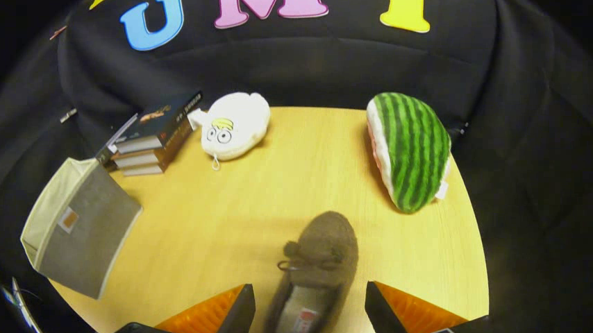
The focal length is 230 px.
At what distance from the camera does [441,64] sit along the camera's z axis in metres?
0.595

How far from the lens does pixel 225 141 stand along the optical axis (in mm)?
469

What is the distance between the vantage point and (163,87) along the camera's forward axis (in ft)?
2.479

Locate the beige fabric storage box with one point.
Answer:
(79, 226)

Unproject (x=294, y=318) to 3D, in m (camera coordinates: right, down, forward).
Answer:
(-0.006, 0.193, 0.200)

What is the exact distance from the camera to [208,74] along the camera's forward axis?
2.380 feet

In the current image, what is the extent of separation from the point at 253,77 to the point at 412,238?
0.725m

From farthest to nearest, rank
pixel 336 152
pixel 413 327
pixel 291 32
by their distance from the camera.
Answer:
pixel 291 32, pixel 336 152, pixel 413 327

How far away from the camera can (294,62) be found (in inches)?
26.74

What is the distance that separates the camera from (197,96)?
0.621 metres

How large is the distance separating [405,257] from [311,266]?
0.149 metres

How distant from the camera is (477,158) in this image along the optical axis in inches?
27.22

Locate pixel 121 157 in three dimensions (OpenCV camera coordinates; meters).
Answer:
(-0.450, -0.048, 0.459)

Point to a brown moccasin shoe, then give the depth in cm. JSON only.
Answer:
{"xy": [313, 285], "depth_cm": 22.0}

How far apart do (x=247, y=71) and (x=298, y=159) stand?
463 millimetres

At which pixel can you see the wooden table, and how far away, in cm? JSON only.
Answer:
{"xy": [249, 216], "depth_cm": 37.6}

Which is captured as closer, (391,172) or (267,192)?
(391,172)

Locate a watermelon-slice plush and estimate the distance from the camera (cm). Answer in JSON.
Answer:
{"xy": [410, 150], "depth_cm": 32.6}

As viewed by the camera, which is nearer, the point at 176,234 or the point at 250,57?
the point at 176,234

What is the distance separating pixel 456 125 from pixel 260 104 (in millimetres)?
769

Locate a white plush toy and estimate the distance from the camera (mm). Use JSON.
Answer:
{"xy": [232, 125], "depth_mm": 470}

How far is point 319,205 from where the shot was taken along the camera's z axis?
1.232ft
